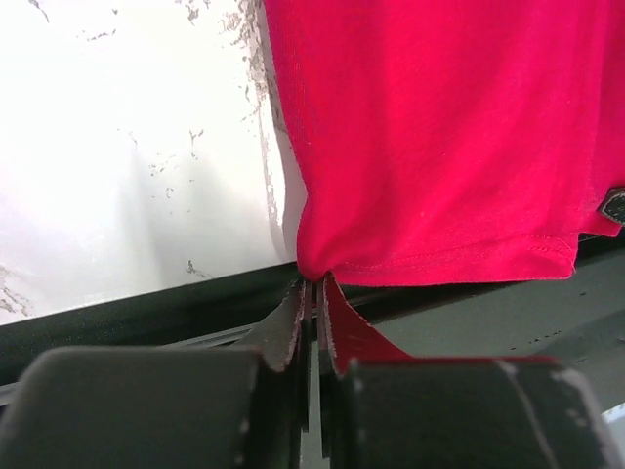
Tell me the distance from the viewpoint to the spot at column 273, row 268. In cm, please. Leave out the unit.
13.3
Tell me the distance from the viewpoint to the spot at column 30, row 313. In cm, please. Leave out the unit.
10.9
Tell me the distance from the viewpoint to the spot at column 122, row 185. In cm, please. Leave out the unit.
10.7
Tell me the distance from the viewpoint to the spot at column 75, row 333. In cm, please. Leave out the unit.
11.6
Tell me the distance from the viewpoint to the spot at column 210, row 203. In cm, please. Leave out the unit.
11.8
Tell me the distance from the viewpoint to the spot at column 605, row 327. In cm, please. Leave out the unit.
21.7
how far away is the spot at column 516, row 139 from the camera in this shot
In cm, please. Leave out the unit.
14.5
